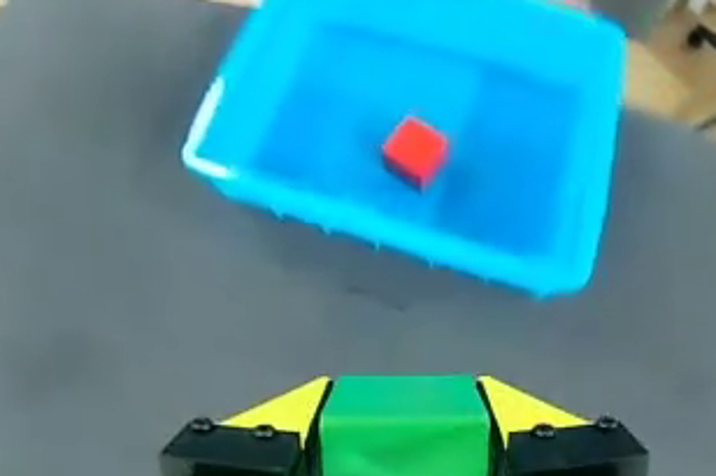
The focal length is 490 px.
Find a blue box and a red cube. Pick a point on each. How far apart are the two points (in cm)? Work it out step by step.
Blue box: at (233, 142), depth ≈ 28.9 cm
Red cube: at (412, 152), depth ≈ 28.6 cm
Gap across the image ≈ 11.2 cm
Depth gap = 28.9 - 28.6 = 0.3 cm
Total distance = √(gap across the image² + depth gap²) = √(11.2² + 0.3²) = 11.2 cm
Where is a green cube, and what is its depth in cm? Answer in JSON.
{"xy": [401, 467], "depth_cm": 8.8}
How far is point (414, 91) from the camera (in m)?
0.334
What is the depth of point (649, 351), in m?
0.283
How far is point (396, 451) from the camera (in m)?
0.089
